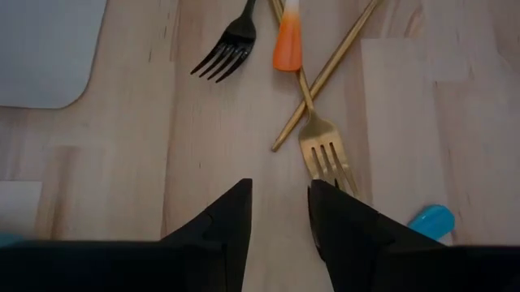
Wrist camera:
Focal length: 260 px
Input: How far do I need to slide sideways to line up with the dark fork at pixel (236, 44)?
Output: 0.030 m left
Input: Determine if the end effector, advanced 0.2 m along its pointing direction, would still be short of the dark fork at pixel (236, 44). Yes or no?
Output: no
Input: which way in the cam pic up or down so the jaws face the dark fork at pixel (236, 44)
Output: up
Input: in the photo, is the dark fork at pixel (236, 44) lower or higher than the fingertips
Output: higher
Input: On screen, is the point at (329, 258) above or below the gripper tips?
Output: below
